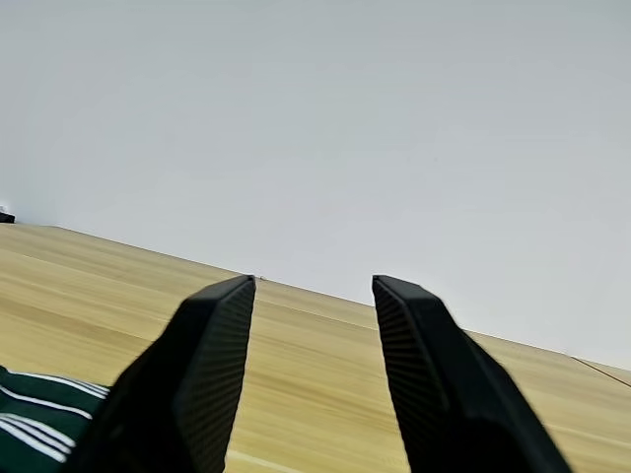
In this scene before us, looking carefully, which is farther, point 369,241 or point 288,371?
point 369,241

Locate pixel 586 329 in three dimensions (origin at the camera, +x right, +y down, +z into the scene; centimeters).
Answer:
(64.3, 17.3, 70.6)

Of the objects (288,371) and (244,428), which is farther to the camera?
(288,371)

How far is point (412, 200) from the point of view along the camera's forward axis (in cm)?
71.6

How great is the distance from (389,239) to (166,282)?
504 millimetres

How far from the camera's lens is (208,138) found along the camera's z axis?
74.5cm

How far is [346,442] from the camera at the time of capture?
0.259 metres

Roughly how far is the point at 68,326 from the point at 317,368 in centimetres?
29.2

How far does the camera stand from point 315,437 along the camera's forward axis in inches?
10.16

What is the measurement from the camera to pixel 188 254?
80.0cm

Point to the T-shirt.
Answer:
(30, 415)

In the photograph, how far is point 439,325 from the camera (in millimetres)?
65

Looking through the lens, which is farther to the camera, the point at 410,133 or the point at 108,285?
the point at 410,133

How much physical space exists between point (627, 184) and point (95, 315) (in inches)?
40.74

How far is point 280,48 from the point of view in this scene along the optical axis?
2.264 feet

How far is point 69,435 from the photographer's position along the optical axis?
0.593 feet

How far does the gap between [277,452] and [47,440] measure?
14.7cm

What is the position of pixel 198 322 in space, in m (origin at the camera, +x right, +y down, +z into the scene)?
(-0.026, 0.015, 0.066)
